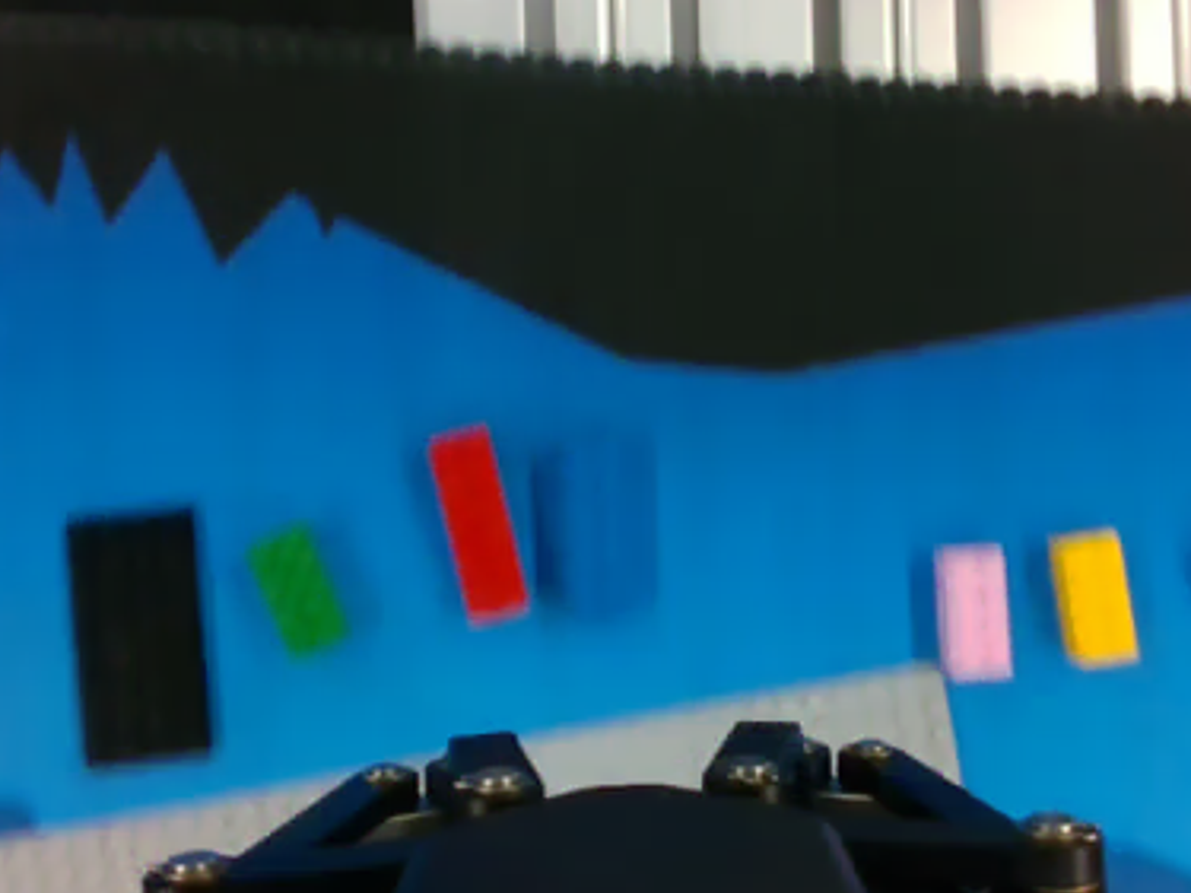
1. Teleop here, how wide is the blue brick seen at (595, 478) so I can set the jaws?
3.3 cm
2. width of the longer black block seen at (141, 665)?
3.2 cm
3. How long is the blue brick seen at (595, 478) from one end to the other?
4.8 cm
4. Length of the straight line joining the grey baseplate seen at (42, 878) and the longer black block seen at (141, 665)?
6.0 cm
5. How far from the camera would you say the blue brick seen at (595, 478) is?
39.0 cm
